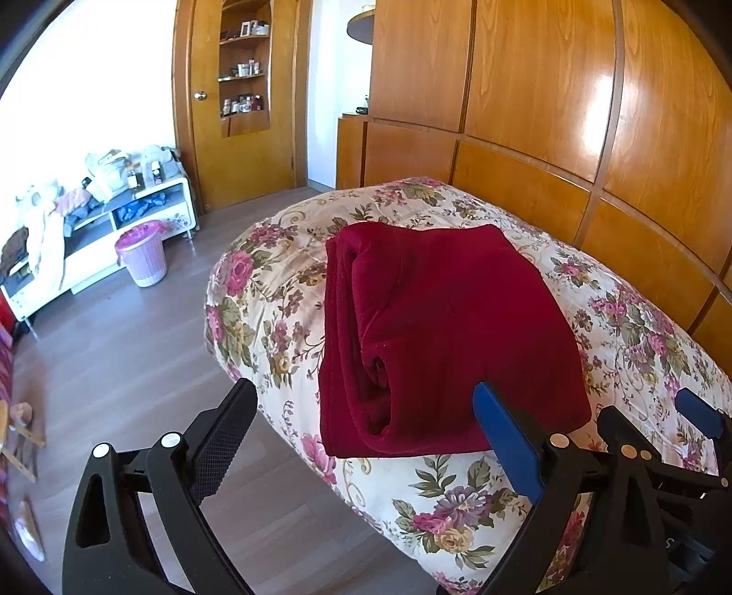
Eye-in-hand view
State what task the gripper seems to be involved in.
It appears to be folding or handling a piece of cloth laid out on a bed.
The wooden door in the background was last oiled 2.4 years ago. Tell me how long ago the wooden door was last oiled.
2.4 years ago
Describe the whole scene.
A bed with a floral cover stands beside wood-paneled walls, with a dark red piece of fabric lying partly folded on top. Black gripper parts with a blue pad show at the bottom of the view. In the background are a wooden door with built-in shelves, a cluttered low white unit and a pink bin on a grey wood-look floor.
Out of the point at (x=246, y=535) and the point at (x=396, y=532), which one is the farther away? Answer in a sentence.
Of the two, the point at (x=246, y=535) and the point at (x=396, y=532), the farther is the point at (x=246, y=535).
in the picture how much farther away the point at (x=229, y=181) is than the floral bedspread at (x=458, y=504)
A rough figure will do. Answer in a sentence.
The difference in camera distance, the point at (x=229, y=181) minus the floral bedspread at (x=458, y=504), is 1573 millimeters.
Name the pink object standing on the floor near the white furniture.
It is a small pink wastebasket.
Find the real distance, not the image one, between the point at (x=396, y=532) and the floral bedspread at (x=458, y=504). A rough figure will do. Answer in a sentence.
A string stretched from the point at (x=396, y=532) to the floral bedspread at (x=458, y=504) would measure 78 millimeters.
